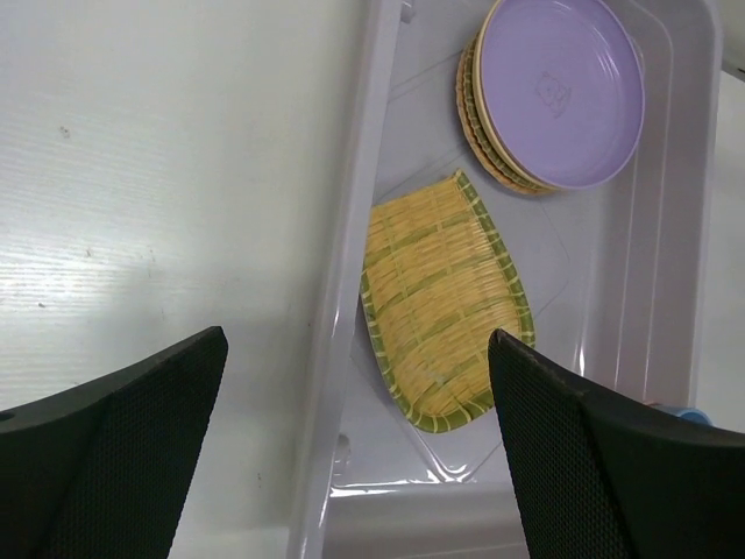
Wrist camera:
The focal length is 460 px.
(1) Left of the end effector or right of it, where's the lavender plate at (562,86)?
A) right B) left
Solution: A
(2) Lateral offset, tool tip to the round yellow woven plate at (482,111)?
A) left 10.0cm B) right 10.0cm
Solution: B
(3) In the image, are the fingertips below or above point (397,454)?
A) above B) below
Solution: A
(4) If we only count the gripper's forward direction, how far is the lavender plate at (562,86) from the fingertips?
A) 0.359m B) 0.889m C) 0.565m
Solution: A
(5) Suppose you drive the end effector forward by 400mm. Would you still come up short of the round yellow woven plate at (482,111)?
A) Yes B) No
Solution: B
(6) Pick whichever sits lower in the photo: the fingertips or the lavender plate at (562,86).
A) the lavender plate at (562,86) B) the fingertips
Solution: B
